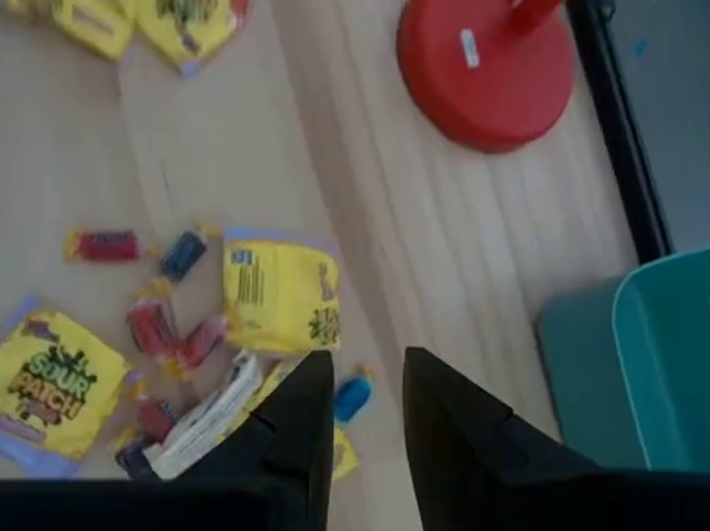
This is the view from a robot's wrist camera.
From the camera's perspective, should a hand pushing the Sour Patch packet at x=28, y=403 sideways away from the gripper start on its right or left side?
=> Right.
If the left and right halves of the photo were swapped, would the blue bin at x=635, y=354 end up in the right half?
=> No.
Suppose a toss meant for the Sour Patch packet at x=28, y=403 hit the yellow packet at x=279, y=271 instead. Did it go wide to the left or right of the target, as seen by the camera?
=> Right.
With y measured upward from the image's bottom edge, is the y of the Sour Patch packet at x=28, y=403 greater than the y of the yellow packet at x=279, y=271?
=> No.
